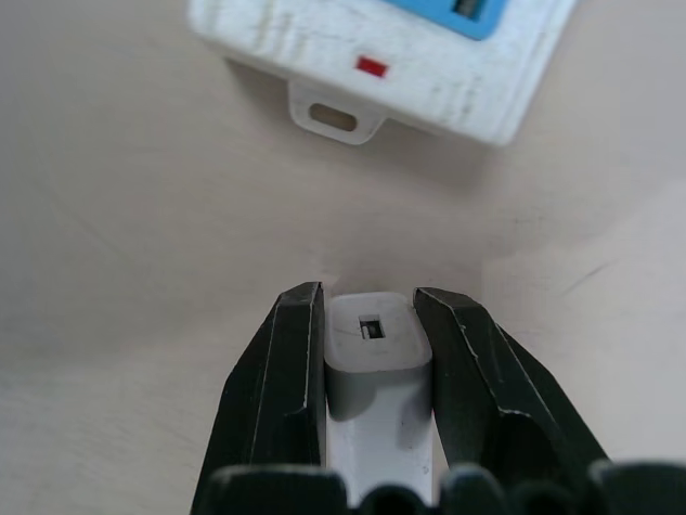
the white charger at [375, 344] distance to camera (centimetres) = 9
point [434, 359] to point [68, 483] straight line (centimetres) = 11
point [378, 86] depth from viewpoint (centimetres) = 7
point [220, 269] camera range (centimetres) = 11
